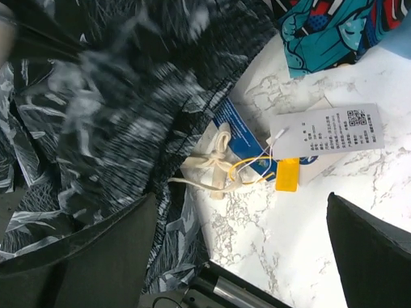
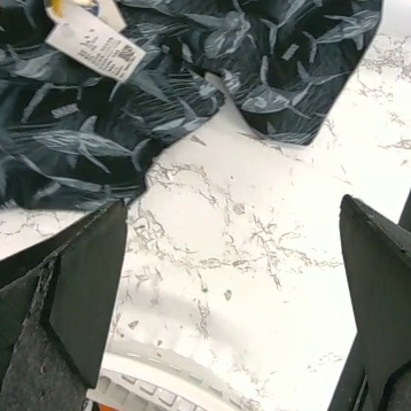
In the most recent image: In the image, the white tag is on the left.
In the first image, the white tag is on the right.
